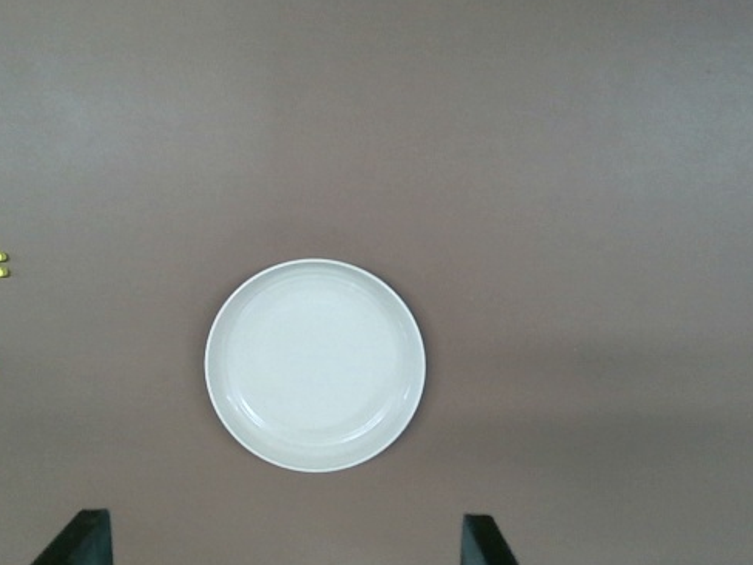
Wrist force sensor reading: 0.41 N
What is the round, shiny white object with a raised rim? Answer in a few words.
An empty plate
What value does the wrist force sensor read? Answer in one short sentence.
The wrist force sensor reads 0.41 N.
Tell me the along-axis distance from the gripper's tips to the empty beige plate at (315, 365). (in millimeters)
around 391 millimeters
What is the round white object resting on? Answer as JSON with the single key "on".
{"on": "a plain brownish-grey surface"}
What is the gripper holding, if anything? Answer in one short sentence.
The gripper is not holding anything.
